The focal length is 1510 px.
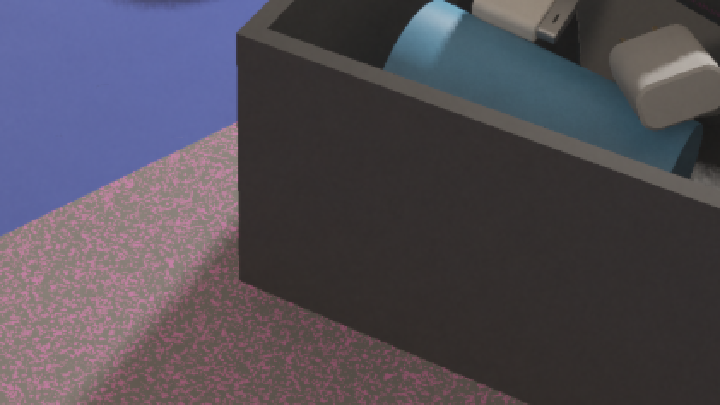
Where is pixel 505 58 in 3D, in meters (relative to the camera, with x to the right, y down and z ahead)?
(0.054, -0.053, 0.568)

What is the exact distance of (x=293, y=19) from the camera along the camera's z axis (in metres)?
0.53

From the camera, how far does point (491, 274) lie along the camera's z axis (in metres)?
0.52

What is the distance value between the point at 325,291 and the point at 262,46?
0.353 feet

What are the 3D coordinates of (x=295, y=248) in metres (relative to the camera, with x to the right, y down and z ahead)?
(-0.024, 0.017, 0.564)

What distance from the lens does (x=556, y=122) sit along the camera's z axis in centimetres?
55.5

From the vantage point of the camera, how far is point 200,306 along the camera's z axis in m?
0.58

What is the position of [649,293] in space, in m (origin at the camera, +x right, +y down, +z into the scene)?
(0.093, 0.029, 0.492)

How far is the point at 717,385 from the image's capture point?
1.649 ft

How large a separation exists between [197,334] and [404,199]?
0.10 metres

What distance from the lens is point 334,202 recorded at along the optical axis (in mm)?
538

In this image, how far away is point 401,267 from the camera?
1.778 feet

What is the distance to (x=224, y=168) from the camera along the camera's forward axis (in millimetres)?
640

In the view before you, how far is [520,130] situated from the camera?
1.575ft
